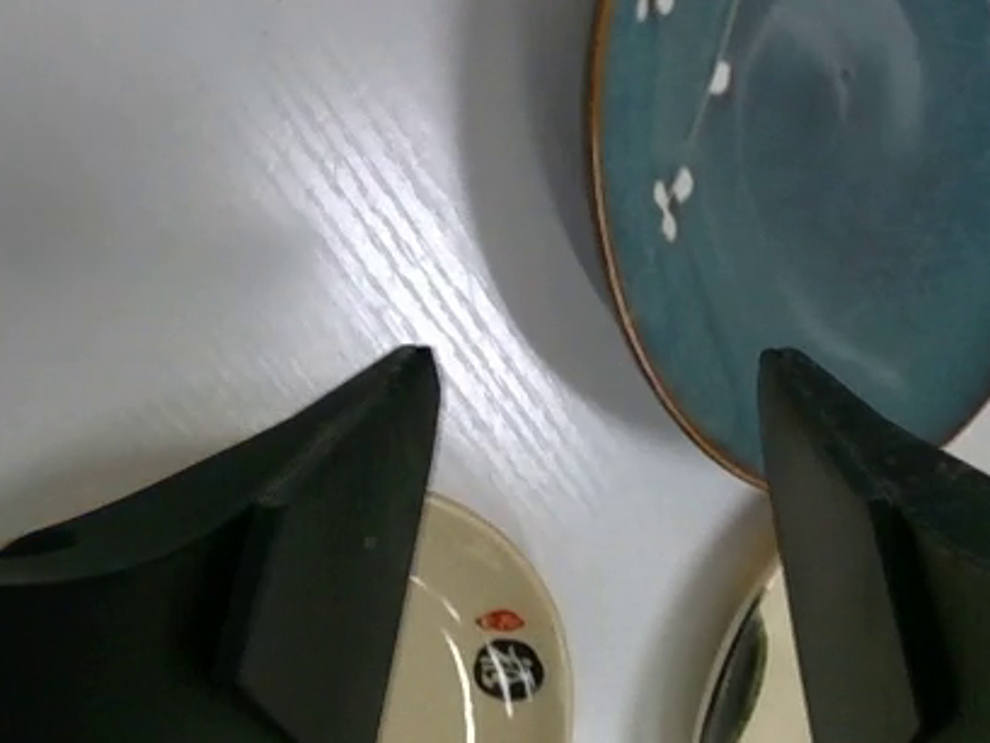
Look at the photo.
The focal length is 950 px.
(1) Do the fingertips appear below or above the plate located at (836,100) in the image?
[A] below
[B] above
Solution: A
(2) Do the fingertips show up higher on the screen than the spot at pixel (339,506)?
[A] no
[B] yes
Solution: B
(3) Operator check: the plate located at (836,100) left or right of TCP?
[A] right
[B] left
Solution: A
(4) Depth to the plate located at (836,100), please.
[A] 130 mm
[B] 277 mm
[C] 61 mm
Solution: B
